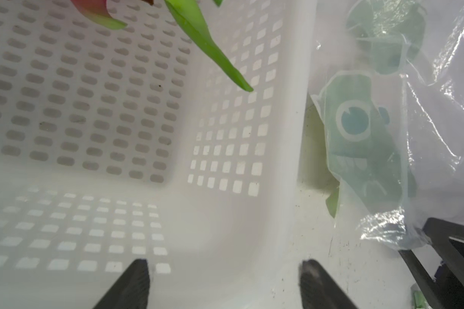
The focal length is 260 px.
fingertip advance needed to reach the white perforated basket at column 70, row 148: 9.5 centimeters.
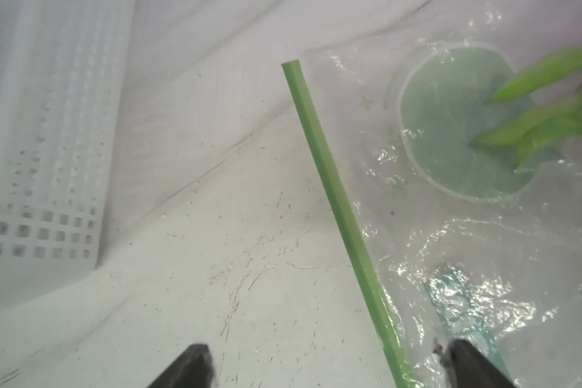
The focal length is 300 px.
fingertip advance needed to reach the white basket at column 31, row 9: 12.9 centimeters.
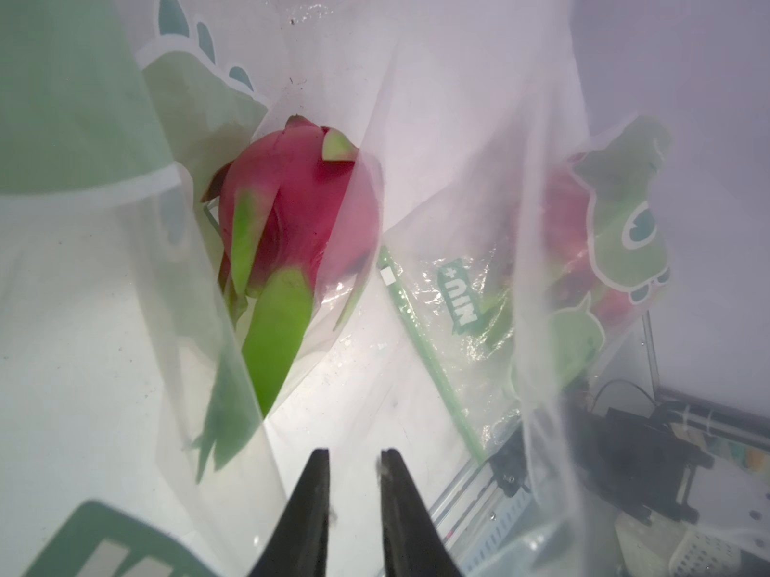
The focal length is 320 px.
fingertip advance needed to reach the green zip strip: 19.1 centimeters.
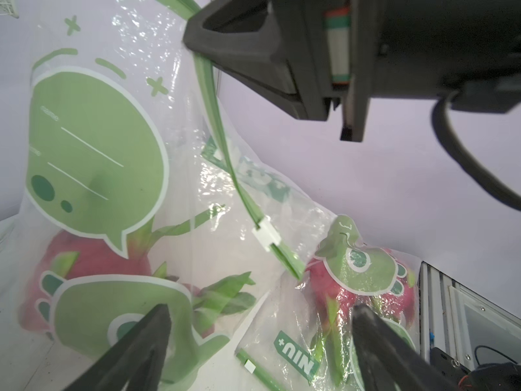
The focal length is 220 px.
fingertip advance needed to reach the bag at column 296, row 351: 12.4 centimeters.
